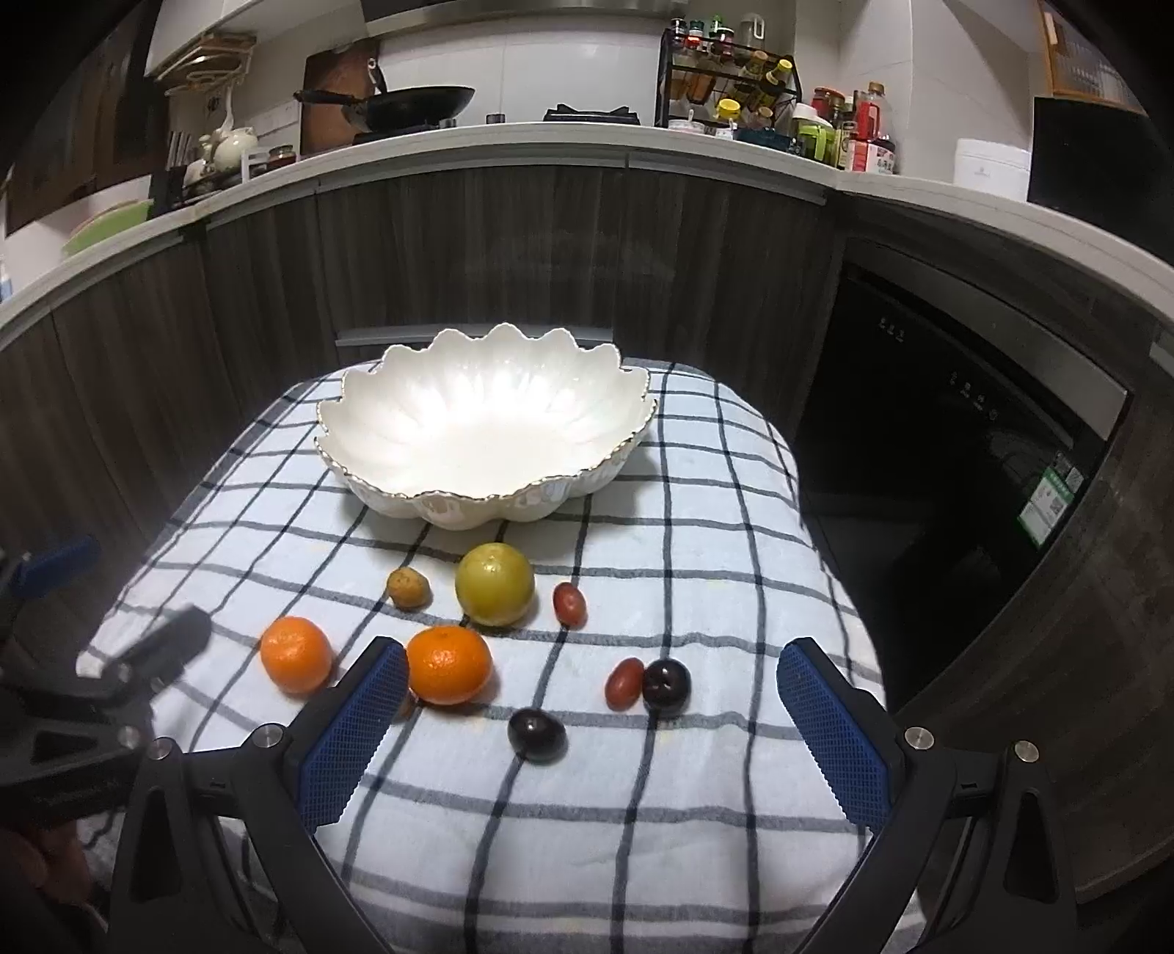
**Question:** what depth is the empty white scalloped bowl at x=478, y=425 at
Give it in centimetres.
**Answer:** approx. 42.8 cm

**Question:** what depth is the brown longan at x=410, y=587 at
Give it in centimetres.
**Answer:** approx. 25.5 cm

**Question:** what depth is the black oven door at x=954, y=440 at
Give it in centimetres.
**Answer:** approx. 40.4 cm

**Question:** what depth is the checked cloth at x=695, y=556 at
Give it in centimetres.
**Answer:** approx. 30.9 cm

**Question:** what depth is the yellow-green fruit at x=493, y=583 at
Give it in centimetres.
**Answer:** approx. 24.2 cm

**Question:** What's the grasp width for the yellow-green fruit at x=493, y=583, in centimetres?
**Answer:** approx. 4.6 cm

